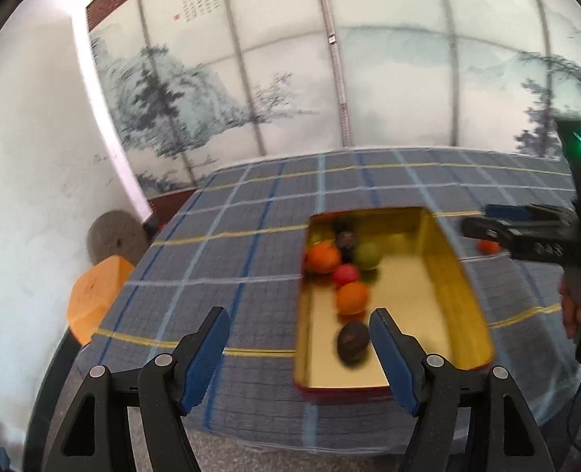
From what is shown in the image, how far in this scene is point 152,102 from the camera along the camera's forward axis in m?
1.106

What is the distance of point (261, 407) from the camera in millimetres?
191

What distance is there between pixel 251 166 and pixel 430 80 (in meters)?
0.791

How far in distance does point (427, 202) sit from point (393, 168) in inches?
6.35

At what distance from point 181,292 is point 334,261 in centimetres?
22.7

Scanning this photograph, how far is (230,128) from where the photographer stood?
120.1cm

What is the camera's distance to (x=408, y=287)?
0.268 m

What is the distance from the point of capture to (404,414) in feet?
0.515

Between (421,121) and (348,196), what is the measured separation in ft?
2.319

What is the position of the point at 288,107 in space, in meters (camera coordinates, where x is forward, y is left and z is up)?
(1.016, 0.013, 0.589)

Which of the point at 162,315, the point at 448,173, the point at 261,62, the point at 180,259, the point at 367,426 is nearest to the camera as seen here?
the point at 367,426

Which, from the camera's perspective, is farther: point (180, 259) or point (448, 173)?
point (448, 173)

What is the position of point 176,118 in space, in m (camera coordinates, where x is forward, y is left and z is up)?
(1.177, 0.649, 0.669)

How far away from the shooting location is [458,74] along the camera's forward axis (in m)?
0.659

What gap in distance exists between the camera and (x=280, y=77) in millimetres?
933

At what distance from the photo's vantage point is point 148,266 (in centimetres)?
40.3

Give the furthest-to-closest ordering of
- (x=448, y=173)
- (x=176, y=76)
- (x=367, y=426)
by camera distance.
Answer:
(x=176, y=76), (x=448, y=173), (x=367, y=426)

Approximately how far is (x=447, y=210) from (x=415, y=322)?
240 mm

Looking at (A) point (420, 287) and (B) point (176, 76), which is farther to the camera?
(B) point (176, 76)

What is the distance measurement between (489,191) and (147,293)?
2.234ft

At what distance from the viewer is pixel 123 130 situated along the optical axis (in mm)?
1228

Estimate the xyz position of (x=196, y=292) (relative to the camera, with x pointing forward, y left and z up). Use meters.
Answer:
(0.329, 0.135, -0.080)

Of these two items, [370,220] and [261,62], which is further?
[261,62]
